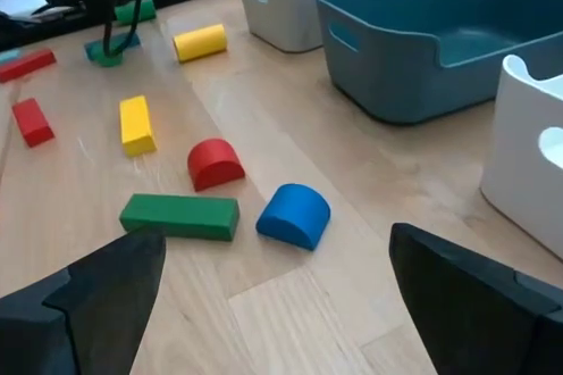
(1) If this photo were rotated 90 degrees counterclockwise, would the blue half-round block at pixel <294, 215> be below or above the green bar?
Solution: above
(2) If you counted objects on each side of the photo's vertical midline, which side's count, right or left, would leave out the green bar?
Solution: right
